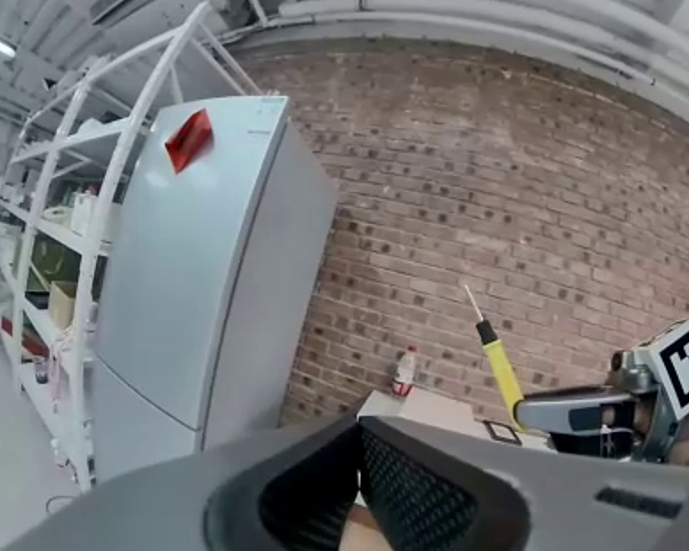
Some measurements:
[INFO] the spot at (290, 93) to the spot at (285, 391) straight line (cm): 154.5
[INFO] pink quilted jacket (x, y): Not in view
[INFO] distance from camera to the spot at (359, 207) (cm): 115.2
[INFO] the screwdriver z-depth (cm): 22.7
